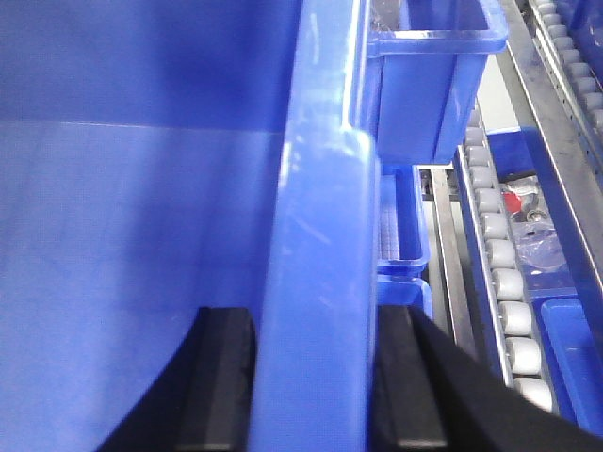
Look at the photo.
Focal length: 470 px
### Compute the depth of the surface at [320, 410] in camera coordinates.
[a] 2.0 cm
[b] 8.1 cm
[c] 4.1 cm
b

### how far is it the surface at [320, 410] to the surface at [202, 40]
[a] 34.4 cm
[b] 21.3 cm
[c] 55.7 cm
[d] 13.1 cm
b

### Camera-to-surface at [193, 153] range?
[a] 18.3 cm
[b] 11.0 cm
[c] 30.5 cm
[d] 6.6 cm
c

